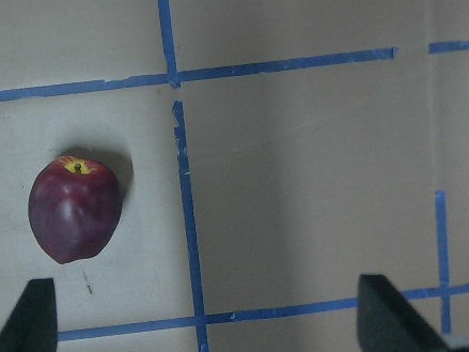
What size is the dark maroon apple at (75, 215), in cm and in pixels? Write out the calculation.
Actual size ≈ 8.4 cm
Edge pixels: (75, 157), (75, 259)
Size in the image = 259 − 157 = 102 px
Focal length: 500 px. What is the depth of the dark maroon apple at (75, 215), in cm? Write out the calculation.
Depth = focal length × actual size ÷ size in the image = 500 × 8.4 ÷ 102 = 41.2 cm
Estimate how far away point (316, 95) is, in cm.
45.8
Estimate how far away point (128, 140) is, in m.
0.461
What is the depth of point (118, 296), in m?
0.479
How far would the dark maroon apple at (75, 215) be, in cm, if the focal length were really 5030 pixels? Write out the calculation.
Depth = focal length × actual size ÷ size in the image = 5030 × 8.4 ÷ 102 = 414.2 cm
